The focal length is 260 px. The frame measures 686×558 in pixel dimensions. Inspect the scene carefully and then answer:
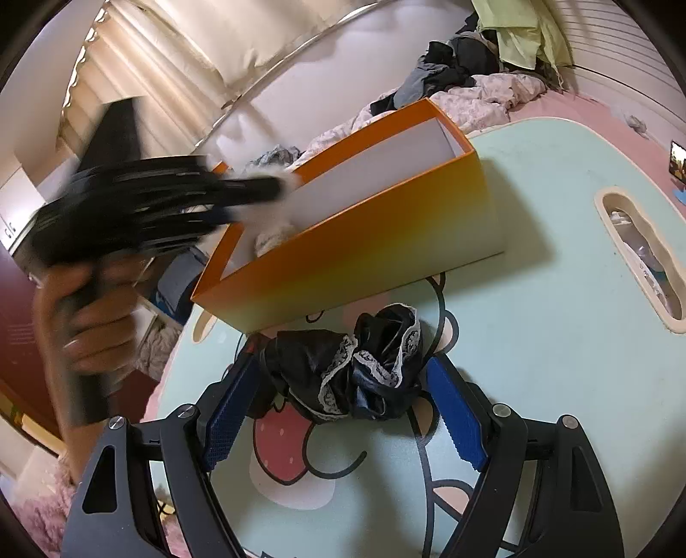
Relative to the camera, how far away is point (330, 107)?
46.71 inches

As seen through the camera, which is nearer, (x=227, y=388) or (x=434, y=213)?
(x=227, y=388)

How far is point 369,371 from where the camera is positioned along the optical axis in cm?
11.1

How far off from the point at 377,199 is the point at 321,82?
141.0 cm

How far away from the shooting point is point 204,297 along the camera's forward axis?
0.20 m

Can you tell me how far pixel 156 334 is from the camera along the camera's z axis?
1.72 meters

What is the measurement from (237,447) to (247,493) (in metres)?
0.04

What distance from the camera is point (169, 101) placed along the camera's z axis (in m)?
1.08

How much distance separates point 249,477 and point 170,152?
1.94 m

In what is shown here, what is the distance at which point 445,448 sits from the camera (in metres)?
0.09

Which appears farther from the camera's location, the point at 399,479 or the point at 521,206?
the point at 521,206

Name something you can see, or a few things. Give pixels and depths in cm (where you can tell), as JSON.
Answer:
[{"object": "black lace-trimmed scrunchie", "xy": [360, 369]}, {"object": "orange box", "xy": [352, 249], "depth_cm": 14.4}, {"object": "table", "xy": [536, 258], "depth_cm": 11.3}]

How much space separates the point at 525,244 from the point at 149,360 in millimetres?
2243

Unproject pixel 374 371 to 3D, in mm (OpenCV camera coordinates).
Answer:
(15, 36, 111)

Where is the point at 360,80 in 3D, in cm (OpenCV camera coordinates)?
(10.7, -105.2, 103.7)

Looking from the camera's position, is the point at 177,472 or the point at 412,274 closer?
the point at 177,472

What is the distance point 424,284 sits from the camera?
154 millimetres

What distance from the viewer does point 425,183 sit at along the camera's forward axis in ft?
0.35
